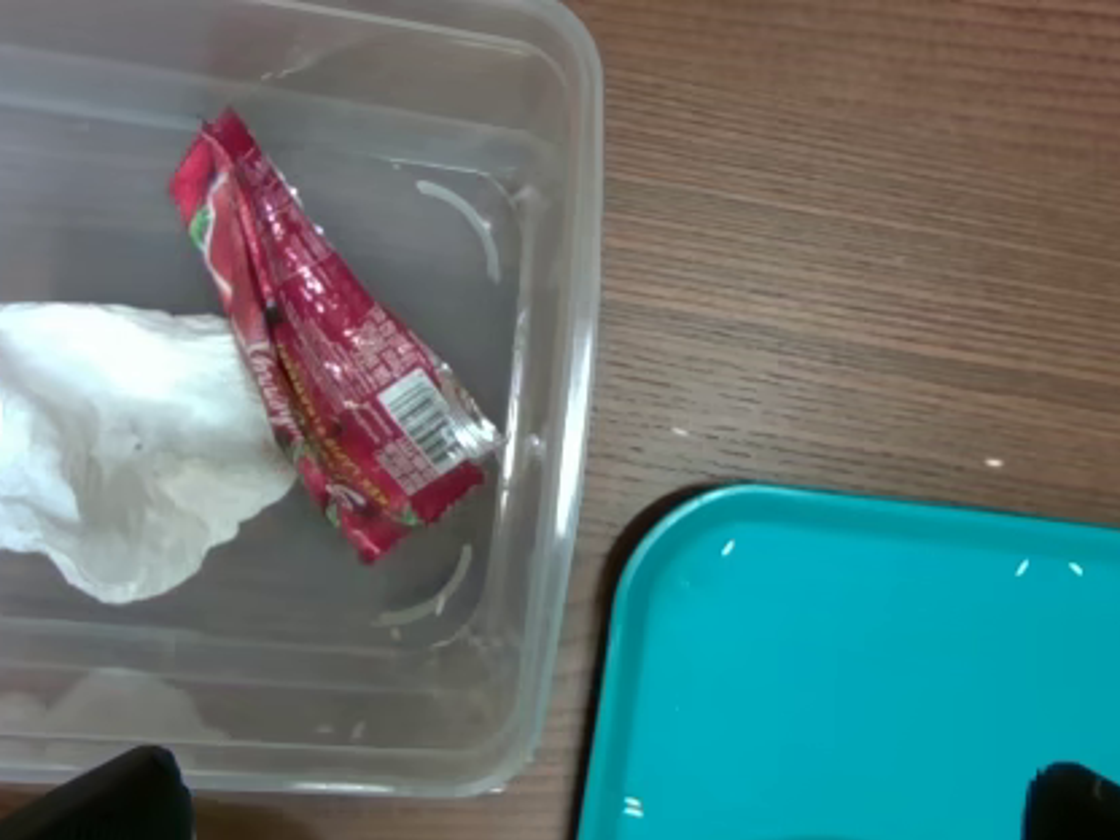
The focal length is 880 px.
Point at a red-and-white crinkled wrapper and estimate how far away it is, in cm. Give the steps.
Location: (386, 434)
Edges: (174, 178), (444, 510)
Apparent size = √((444 − 174)² + (510 − 178)²) = 428 px
Physical size ≈ 13.2 cm
Distance from the camera = focal length × physical size ÷ apparent size = 880 × 13.2 ÷ 428 = 27.1 cm
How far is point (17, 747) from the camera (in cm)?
28.6
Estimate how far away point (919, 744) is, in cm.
32.4
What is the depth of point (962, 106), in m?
0.317
